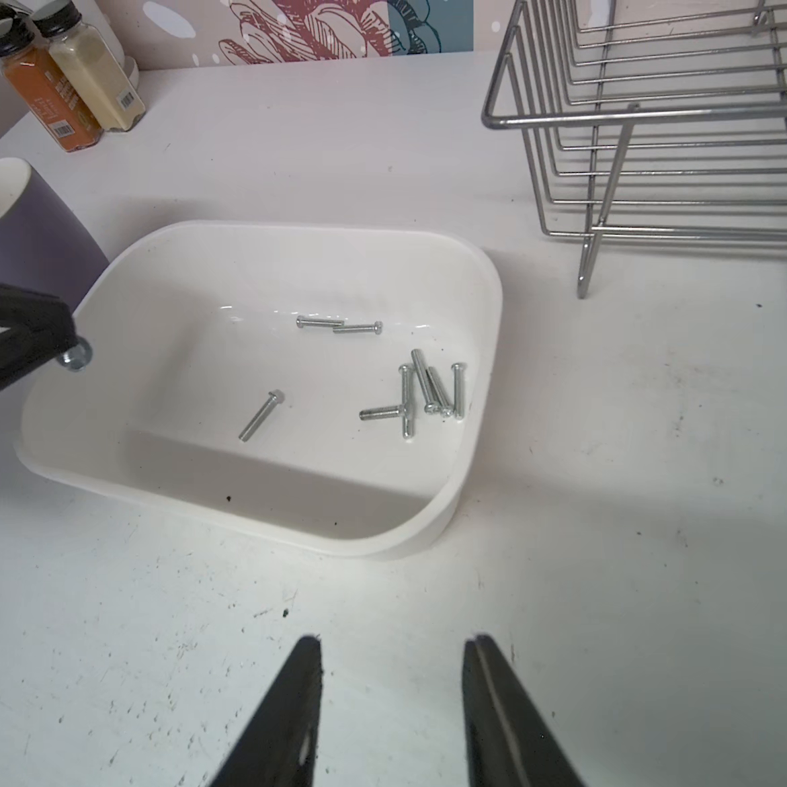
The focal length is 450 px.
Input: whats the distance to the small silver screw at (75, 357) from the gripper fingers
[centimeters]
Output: 13.6 cm.
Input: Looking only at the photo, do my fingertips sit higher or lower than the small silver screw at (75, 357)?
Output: Lower.
